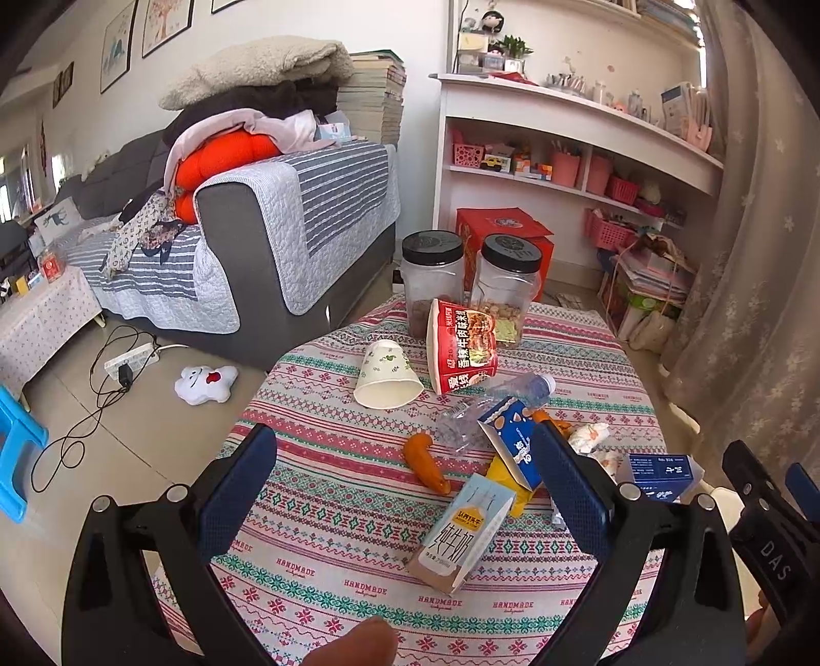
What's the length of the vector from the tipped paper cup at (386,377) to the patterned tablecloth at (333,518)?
7.0 inches
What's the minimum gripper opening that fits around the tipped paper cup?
3.4 inches
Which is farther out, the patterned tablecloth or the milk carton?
the patterned tablecloth
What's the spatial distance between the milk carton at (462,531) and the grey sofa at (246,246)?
22.3 inches
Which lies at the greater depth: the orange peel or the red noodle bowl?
the red noodle bowl
